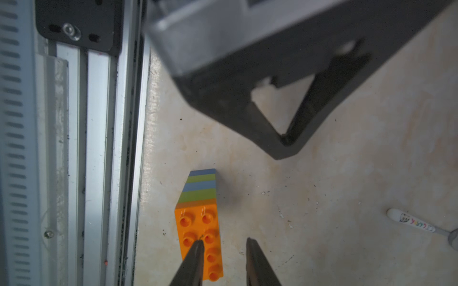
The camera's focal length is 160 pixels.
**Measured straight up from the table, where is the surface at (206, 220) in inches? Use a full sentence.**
The surface at (206, 220) is 3.8 in above the table.

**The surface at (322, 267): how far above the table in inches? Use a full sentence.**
Measured up from the table, the surface at (322, 267) is at 0.0 in.

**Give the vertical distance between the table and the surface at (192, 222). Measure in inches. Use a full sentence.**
Measured up from the table, the surface at (192, 222) is at 3.8 in.

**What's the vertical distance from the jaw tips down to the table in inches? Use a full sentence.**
The tool tip's height over the table is 4.5 in.

